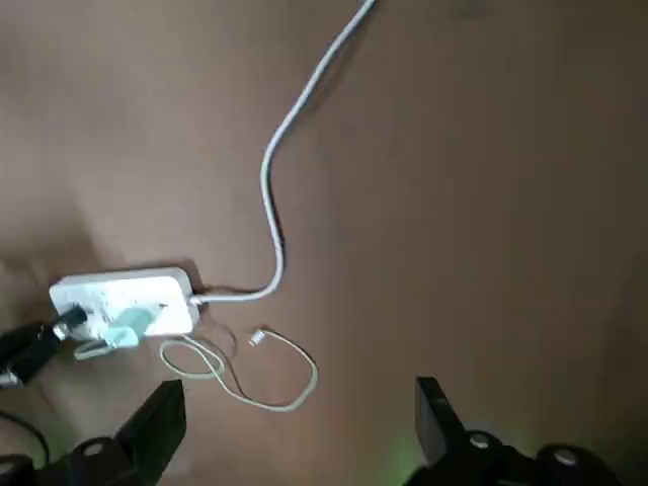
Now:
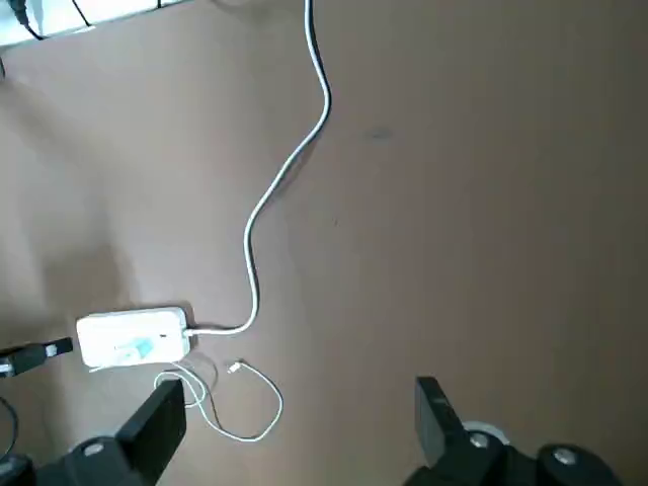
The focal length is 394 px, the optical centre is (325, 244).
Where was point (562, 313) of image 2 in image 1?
out of view
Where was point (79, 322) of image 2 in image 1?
[53, 289]
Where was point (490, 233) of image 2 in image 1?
[612, 165]
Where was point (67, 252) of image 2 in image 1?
[17, 199]
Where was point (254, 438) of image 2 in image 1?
[284, 407]
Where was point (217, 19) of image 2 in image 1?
out of view
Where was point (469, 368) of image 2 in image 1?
[549, 333]
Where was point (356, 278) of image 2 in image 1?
[417, 228]
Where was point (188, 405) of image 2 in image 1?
[204, 375]
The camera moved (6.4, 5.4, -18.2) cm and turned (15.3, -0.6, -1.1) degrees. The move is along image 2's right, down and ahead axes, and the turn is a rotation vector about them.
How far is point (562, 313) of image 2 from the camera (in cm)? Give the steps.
Same point in image 1: out of view, so can't triangulate
Estimated depth ≈ 63.4 cm
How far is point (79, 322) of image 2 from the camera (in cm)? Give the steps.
Same point in image 1: (53, 289)
Lens distortion: small
Without the rotation = (53, 289) rotated by (-15.3, 0.6, 1.1) degrees = (39, 395)
Parallax in y = 395 - 322 = 73 px
Pixels from centre = 395 - 244 = 151 px
Depth = (focal length · move down - pixels from centre · move ahead) / parallax = (394 · 5.4 - 151 · (-18.2)) / 73 = (2127.6 - (-2748.2)) / 73 = 4875.8 / 73 = 66.8 cm
